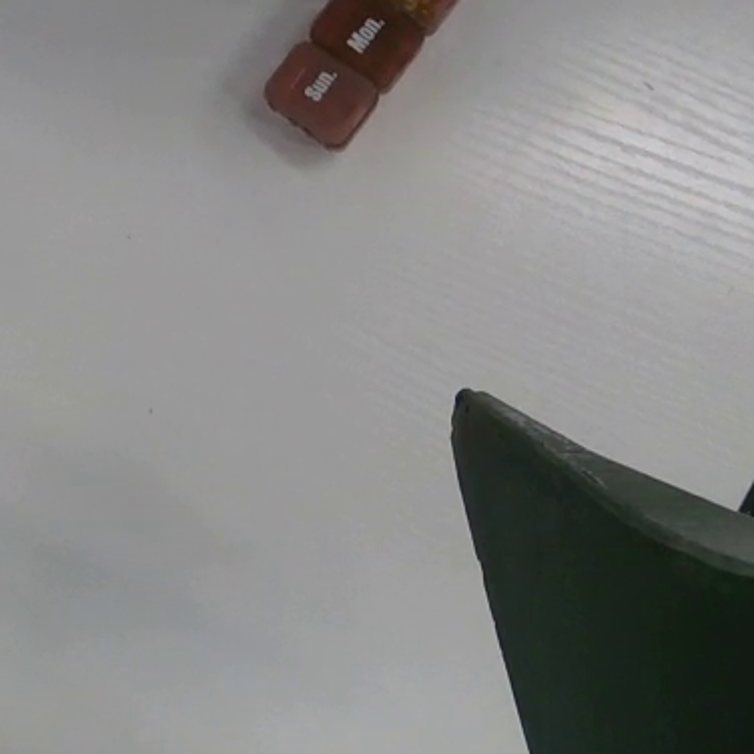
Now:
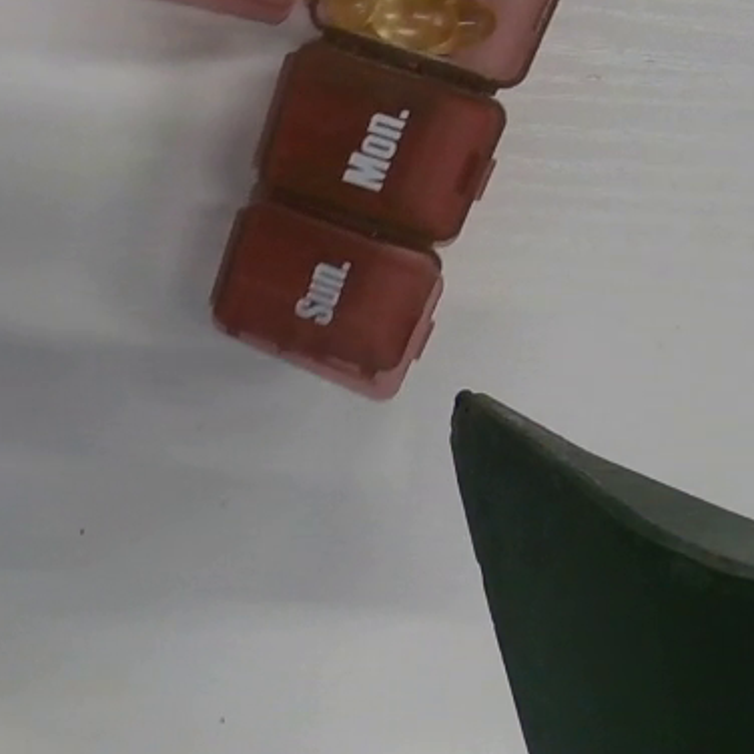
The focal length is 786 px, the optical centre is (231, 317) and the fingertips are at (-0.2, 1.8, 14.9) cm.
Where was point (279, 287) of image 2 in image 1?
[301, 79]
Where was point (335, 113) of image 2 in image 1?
[353, 13]
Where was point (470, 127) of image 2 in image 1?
[408, 40]
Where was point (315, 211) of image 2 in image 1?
[329, 52]
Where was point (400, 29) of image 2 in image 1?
out of view
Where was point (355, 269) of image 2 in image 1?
[338, 78]
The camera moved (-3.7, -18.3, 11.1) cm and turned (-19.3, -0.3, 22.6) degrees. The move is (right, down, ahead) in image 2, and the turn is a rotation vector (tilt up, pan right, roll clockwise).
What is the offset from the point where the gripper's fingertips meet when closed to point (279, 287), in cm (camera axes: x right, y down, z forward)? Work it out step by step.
Same point in image 1: (301, 79)
Lens distortion: small
Without the rotation = (301, 79) rotated by (19.3, 0.3, -22.6) degrees = (145, -262)
Shift in y = -262 - 287 = -549 px
Pixels from centre = -262 - 317 = -579 px
Depth = (focal length · move down - pixels from centre · move ahead) / shift = (786 · (-18.3) - (-579) · 11.1) / (-549) = (-14383.8 - (-6426.9)) / (-549) = -7956.9 / (-549) = 14.5 cm
Right of the camera = (x - centre x) · depth / focal length = (279 - 231) · 14.5 / 786 = 0.9 cm
Down from the camera = (y - centre y) · depth / focal length = (287 - 317) · 14.5 / 786 = -0.6 cm
From the fingertips = (right, down, depth) - fingertips = (0.9, -0.6, 14.5) - (-0.2, 1.8, 14.9) = (1.1, -2.4, -0.4) cm
Between the fingers? no
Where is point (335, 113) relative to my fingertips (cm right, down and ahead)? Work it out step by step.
Same point in image 1: (353, 13)
Lens distortion: small
Without the rotation = (353, 13) rotated by (19.3, 0.3, -22.6) degrees = (170, -379)
Shift in y = -379 - 113 = -492 px
Pixels from centre = -379 - 317 = -696 px
Depth = (focal length · move down - pixels from centre · move ahead) / shift = (786 · (-18.3) - (-696) · 11.1) / (-492) = (-14383.8 - (-7725.6)) / (-492) = -6658.2 / (-492) = 13.5 cm
Right of the camera = (x - centre x) · depth / focal length = (335 - 231) · 13.5 / 786 = 1.8 cm
Down from the camera = (y - centre y) · depth / focal length = (113 - 317) · 13.5 / 786 = -3.5 cm
From the fingertips = (right, down, depth) - fingertips = (1.8, -3.5, 13.5) - (-0.2, 1.8, 14.9) = (2.0, -5.3, -1.4) cm
Between the fingers? no
